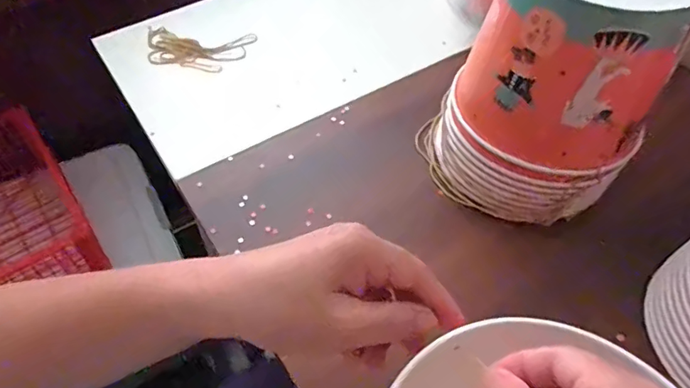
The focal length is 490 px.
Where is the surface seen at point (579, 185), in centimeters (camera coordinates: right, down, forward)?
(19.2, -0.6, 42.8)

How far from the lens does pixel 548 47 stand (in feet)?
1.184

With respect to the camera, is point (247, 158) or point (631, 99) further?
point (247, 158)

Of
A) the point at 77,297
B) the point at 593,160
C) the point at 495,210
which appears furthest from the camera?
the point at 495,210

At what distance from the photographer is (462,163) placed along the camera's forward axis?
45.8 centimetres

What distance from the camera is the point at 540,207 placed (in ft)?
1.470

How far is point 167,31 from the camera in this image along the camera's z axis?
24.50 inches

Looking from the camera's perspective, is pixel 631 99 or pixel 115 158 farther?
pixel 115 158

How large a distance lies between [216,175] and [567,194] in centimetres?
32.2

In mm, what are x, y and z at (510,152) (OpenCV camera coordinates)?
(137, -35, 428)

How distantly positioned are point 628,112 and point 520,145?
7.6 cm

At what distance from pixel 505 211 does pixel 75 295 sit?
362mm

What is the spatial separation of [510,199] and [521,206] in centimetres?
1.2

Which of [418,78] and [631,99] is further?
[418,78]

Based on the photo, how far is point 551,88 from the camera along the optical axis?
37.7cm

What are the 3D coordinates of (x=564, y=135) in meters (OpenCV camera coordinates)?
(0.166, -0.045, 0.395)

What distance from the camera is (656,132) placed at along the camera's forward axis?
608mm

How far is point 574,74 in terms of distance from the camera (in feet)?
1.191

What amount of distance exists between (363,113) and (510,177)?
183 millimetres

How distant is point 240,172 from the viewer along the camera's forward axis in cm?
49.4

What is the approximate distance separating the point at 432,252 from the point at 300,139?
18.6 centimetres

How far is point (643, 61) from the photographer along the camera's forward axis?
0.352 m

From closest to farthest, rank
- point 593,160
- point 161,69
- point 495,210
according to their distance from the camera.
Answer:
point 593,160 → point 495,210 → point 161,69
